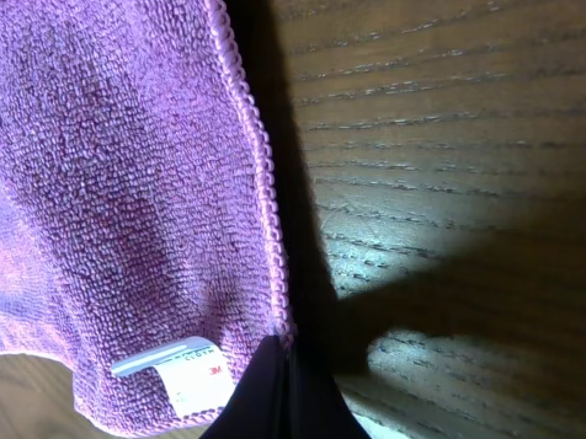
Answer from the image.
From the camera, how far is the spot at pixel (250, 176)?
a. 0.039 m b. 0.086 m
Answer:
b. 0.086 m
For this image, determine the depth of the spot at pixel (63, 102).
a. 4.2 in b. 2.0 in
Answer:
a. 4.2 in
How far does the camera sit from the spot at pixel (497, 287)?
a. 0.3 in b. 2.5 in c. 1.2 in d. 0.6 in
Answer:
b. 2.5 in
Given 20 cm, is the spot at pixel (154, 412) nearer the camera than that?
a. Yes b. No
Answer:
a. Yes
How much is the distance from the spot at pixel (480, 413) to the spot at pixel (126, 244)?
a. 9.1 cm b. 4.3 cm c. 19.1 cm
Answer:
a. 9.1 cm
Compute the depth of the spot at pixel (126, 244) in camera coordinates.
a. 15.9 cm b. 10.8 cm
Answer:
b. 10.8 cm
